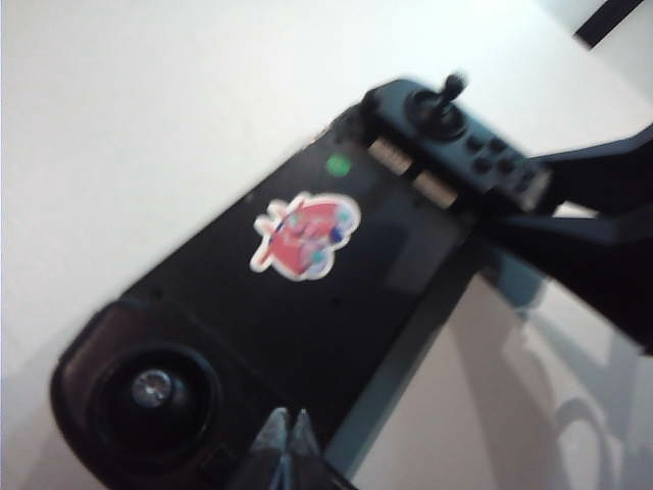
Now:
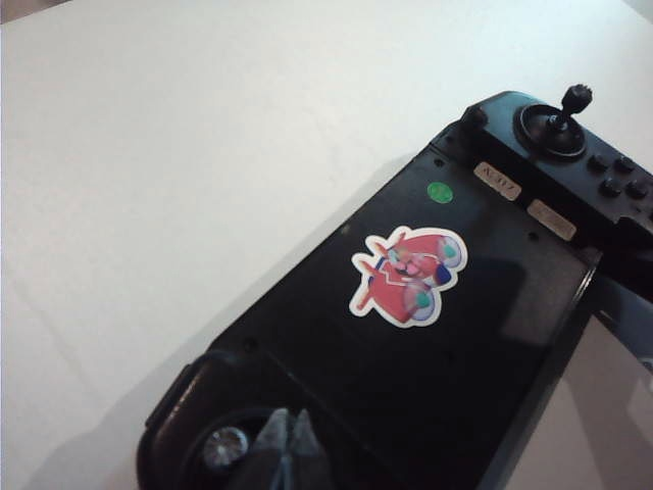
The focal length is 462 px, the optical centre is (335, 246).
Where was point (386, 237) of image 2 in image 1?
[286, 204]
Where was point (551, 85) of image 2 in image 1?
[454, 73]
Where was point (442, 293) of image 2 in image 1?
[334, 251]
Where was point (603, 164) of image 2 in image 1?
[478, 143]
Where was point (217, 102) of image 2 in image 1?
[134, 80]
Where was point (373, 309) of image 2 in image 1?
[271, 266]
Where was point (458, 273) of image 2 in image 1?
[350, 234]
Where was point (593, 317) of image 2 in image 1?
[475, 276]
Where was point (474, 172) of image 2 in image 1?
[369, 149]
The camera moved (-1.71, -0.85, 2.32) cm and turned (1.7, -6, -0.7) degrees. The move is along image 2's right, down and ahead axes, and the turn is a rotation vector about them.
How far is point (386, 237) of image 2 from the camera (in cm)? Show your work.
Match in image 1: (286, 204)
Lens distortion: small
With the camera's turn undone = (286, 204) rotated by (-1.7, 6, 0.7) degrees = (335, 218)
Shift in x = 335 − 386 = -51 px
Pixels from centre = 335 − 335 = 0 px
Depth = (focal length × move right − pixels from centre × move ahead) / shift = (462 × (-1.71) − 0 × 2.32) / (-51) = (-790.02 − 0) / (-51) = -790.02 / (-51) = 15.5 cm
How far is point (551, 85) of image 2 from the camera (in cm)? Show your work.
Match in image 1: (454, 73)
Lens distortion: small
With the camera's turn undone = (454, 73) rotated by (-1.7, 6, 0.7) degrees = (508, 85)
Shift in x = 508 − 551 = -43 px
Pixels from centre = 508 − 335 = 173 px
Depth = (focal length × move right − pixels from centre × move ahead) / shift = (462 × (-1.71) − 173 × 2.32) / (-43) = (-790.02 − 401.36) / (-43) = -1191.38 / (-43) = 27.7 cm
